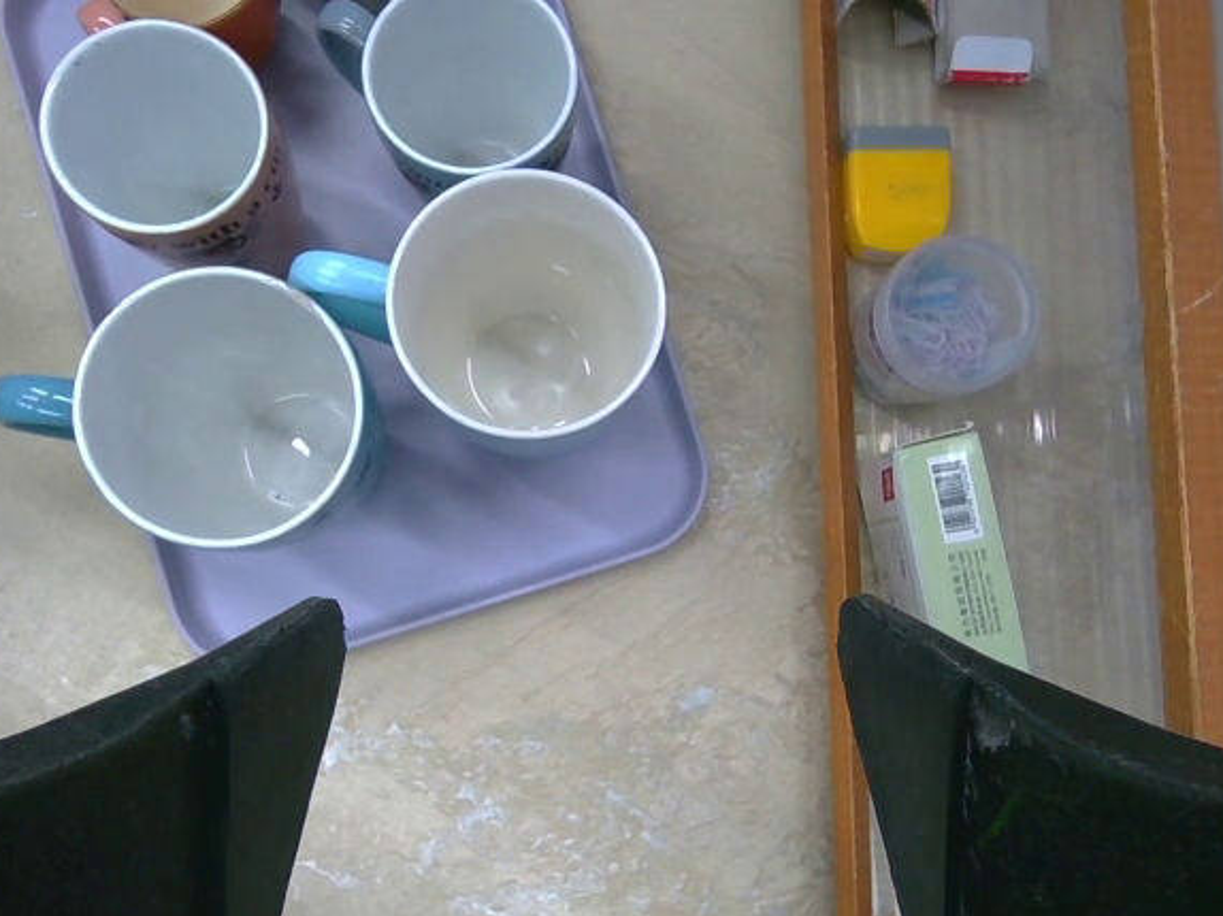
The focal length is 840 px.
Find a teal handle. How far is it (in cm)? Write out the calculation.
Location: (24, 403)
Edge pixels: (30, 375), (30, 433)
Span in the image = 433 − 375 = 58 px
Real span ≈ 1.7 cm
Depth = focal length × real span ÷ span in the image = 840 × 1.7 ÷ 58 = 24.6 cm
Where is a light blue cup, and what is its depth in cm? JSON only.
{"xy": [518, 299], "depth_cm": 32.4}
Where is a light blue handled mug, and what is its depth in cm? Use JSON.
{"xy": [465, 84], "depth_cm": 30.8}
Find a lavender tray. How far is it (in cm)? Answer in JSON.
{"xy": [469, 527], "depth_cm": 34.5}
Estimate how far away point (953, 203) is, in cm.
37.2
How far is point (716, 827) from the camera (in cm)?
35.0
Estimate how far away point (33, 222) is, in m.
0.339
